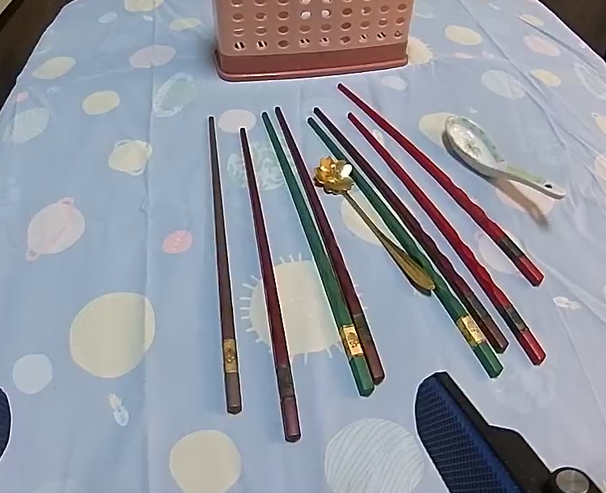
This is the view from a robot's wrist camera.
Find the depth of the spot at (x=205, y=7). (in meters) Depth: 0.522 meters.
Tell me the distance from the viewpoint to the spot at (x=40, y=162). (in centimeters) The depth is 34.6 centimeters.
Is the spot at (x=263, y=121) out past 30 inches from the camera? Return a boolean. false
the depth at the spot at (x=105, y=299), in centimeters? It's roughly 27.2 centimeters from the lens.
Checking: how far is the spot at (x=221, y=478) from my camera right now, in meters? It's 0.214 meters away.
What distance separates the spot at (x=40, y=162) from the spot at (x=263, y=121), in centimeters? approx 18.1 centimeters
